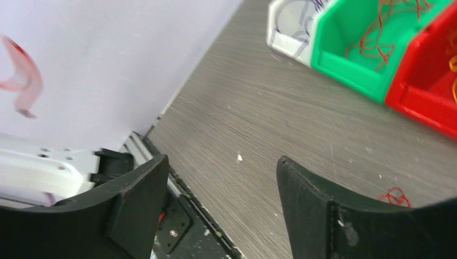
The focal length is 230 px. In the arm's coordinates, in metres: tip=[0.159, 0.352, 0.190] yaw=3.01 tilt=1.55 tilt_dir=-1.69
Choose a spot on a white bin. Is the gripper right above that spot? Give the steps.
White bin: at (281, 29)
Where the gripper would land: (321, 226)
Error right in the picture ≈ 0.030 m (measured parallel to the ground, though from here the point appears left of the landing spot)
Error up in the picture ≈ 0.315 m
Picture right, in the arm's axes = (cos(yaw), sin(yaw)) = (cos(3.01), sin(3.01)) = (-0.991, 0.131)
Picture up, in the arm's axes = (-sin(yaw), cos(yaw)) = (-0.131, -0.991)
Move = error right × picture right + error up × picture up = 0.030 × (-0.991, 0.131) + 0.315 × (-0.131, -0.991) = (-0.071, -0.308) m
Goal = tip + move = (0.159, 0.352) + (-0.071, -0.308) = (0.088, 0.044) m
Distance to move = √((-0.071)² + (-0.308)²) = 0.316 m
Lined up (within 0.02 m)? 0.316 ≥ 0.02, so no
